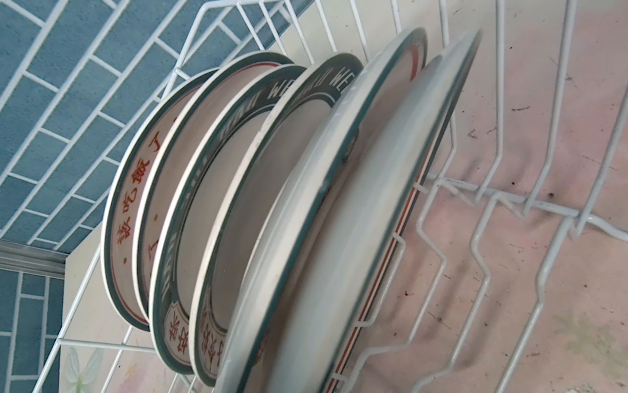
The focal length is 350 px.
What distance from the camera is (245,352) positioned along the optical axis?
0.289ft

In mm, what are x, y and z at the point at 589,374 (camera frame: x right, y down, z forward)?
(140, 85, 177)

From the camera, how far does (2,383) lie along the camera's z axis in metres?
0.45

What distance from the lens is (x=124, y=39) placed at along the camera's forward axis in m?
0.39

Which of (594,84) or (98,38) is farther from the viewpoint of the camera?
(98,38)

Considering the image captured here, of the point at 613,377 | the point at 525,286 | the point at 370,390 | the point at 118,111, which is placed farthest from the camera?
the point at 118,111

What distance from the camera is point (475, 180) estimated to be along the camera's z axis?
0.24 meters

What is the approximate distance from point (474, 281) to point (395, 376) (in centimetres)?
7.7

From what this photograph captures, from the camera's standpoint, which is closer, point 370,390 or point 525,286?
point 525,286

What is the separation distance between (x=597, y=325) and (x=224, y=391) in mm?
195

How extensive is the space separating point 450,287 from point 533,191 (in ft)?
0.23

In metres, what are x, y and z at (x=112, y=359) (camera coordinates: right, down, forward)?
(-0.253, 0.191, 0.405)

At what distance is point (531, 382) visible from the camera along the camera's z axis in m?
0.19

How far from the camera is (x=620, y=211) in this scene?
195mm

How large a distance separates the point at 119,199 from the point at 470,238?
0.21 meters

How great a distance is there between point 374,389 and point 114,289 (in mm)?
176

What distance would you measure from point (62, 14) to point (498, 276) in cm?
45.1

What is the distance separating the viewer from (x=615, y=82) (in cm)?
21.8

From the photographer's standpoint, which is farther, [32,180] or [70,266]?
[70,266]

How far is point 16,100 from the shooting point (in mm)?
395

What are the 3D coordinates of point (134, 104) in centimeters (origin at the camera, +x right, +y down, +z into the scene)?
(-23.5, -11.0, 44.9)

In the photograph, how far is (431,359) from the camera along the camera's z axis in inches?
8.53

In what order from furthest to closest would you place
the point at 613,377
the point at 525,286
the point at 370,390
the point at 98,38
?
the point at 98,38 → the point at 370,390 → the point at 525,286 → the point at 613,377
